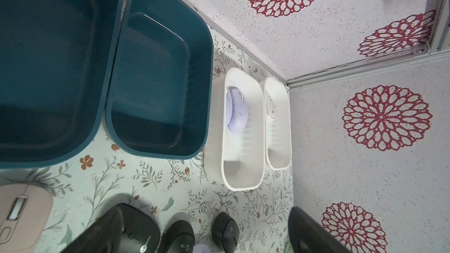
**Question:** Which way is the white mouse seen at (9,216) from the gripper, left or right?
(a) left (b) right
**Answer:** a

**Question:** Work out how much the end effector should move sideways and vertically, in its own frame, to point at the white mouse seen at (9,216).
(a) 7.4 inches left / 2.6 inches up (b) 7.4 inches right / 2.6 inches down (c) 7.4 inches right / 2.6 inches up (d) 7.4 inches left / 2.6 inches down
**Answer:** d

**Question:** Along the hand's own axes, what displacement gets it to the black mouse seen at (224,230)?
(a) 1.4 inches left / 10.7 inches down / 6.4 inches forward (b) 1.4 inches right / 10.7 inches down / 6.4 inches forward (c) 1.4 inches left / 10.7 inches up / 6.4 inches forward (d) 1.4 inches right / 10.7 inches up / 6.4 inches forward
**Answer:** b

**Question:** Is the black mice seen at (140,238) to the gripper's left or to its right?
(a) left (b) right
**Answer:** a

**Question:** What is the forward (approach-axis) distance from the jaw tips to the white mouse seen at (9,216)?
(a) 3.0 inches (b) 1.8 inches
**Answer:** b

